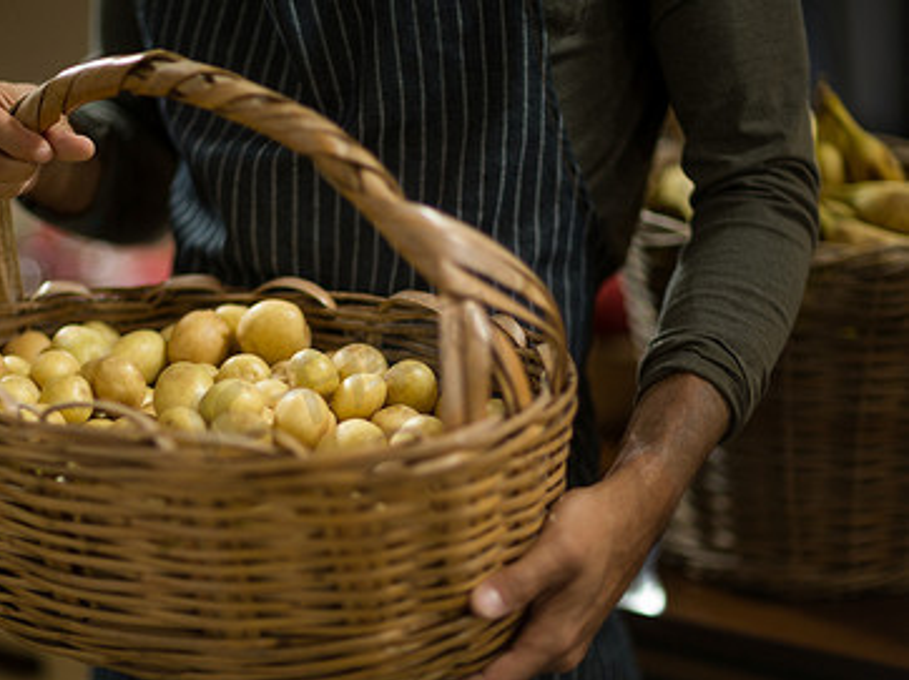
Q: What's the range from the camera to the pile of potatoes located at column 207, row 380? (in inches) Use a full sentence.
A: In camera coordinates, the pile of potatoes located at column 207, row 380 has a depth of 49.1 in.
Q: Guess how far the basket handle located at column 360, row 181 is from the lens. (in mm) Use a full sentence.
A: The camera sees the basket handle located at column 360, row 181 at a depth of 1066 mm.
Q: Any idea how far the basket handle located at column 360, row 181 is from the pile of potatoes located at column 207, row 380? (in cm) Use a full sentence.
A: From the basket handle located at column 360, row 181 to the pile of potatoes located at column 207, row 380 it is 24.0 cm.
